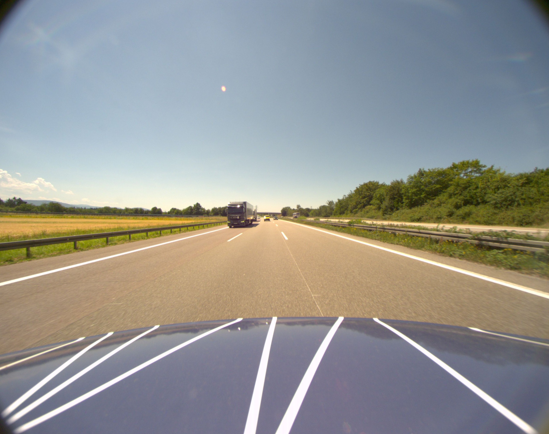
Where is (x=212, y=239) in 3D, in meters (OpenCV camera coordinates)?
(-4.73, 1.71, 14.95)

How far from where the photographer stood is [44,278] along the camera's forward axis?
604 centimetres

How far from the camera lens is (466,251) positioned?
272 inches

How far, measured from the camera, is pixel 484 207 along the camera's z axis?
27967 mm

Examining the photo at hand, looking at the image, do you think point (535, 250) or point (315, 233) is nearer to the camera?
point (535, 250)

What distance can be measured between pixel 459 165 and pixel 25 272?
5677cm

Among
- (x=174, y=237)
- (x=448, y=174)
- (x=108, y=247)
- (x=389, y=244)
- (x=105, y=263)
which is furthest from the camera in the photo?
(x=448, y=174)

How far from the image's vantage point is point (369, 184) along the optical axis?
66.5 metres

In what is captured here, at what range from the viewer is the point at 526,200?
78.0ft

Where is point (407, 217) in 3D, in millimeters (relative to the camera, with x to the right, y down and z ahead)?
(27860, 133, 41042)

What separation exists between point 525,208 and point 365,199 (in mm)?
43345

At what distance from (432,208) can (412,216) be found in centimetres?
345

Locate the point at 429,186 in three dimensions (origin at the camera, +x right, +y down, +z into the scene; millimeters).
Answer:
(32636, -6289, 41439)

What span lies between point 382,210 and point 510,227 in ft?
96.5

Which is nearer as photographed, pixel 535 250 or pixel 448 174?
pixel 535 250

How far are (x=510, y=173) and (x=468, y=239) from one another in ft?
110

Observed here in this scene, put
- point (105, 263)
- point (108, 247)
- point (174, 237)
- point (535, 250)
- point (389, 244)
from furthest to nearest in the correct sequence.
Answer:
point (174, 237)
point (108, 247)
point (389, 244)
point (105, 263)
point (535, 250)

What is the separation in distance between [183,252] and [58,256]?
5.62 meters

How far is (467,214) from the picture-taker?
28738mm

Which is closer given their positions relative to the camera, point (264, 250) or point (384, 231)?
point (264, 250)

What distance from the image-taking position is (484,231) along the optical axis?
57.1 ft

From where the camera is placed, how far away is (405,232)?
10.7 m

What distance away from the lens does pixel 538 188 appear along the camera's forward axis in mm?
23033
